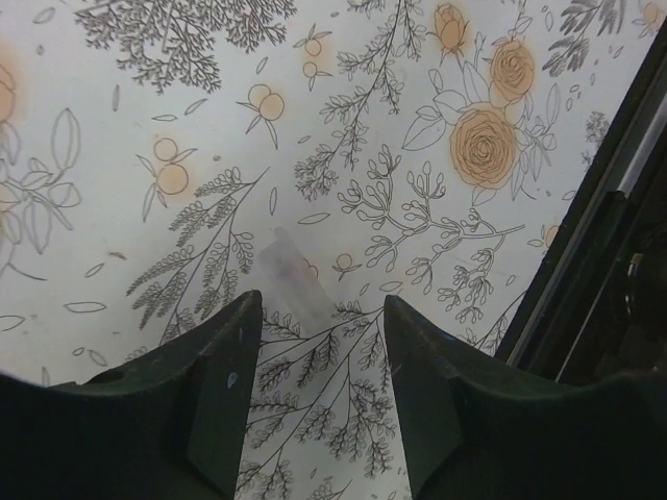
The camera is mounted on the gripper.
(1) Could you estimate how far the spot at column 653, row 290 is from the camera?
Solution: The camera is 0.212 m from the spot at column 653, row 290.
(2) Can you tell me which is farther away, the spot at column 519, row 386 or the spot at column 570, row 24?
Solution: The spot at column 570, row 24 is deeper.
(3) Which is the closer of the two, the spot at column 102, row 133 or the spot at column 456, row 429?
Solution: Looks like the spot at column 456, row 429.
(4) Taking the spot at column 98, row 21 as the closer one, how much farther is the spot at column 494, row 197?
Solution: 0.062 m behind.
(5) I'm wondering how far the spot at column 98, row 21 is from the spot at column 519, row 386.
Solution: It's about 0.166 m.
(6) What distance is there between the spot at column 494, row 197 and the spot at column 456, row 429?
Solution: About 0.158 m apart.
